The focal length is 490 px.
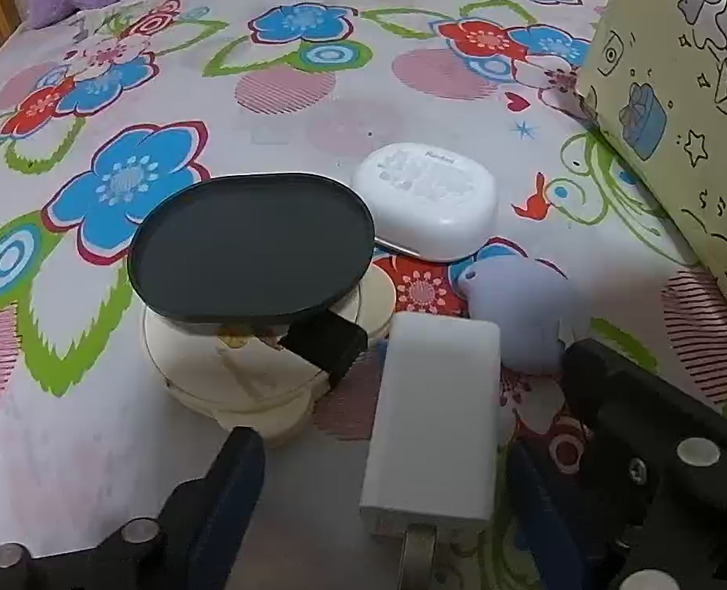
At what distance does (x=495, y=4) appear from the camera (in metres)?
0.32

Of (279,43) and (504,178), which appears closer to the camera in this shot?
(504,178)

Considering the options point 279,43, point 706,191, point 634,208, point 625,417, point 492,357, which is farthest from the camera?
point 279,43

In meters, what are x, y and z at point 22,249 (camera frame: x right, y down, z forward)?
(-0.152, -0.021, 0.177)

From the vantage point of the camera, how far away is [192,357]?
0.442ft

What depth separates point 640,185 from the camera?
0.631ft

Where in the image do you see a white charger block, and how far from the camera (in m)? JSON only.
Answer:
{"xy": [432, 431], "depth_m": 0.093}

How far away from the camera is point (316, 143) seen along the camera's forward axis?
0.676 feet

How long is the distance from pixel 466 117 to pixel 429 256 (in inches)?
3.81

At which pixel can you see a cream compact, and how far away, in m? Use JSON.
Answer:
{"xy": [235, 384], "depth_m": 0.129}

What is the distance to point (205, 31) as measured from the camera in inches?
11.63

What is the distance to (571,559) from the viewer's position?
2.45 inches

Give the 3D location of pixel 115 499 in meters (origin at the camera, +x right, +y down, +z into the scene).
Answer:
(-0.072, 0.058, 0.117)

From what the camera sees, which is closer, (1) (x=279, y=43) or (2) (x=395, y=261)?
(2) (x=395, y=261)

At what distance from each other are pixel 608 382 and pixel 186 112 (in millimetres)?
228

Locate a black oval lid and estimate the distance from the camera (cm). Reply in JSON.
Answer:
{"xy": [251, 242], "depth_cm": 13.7}

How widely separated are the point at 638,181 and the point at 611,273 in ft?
0.22

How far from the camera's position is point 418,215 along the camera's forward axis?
152 mm

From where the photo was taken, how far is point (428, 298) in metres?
0.16

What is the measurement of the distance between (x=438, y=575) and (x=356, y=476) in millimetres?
34

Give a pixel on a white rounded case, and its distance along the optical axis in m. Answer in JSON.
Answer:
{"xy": [429, 199], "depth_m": 0.155}
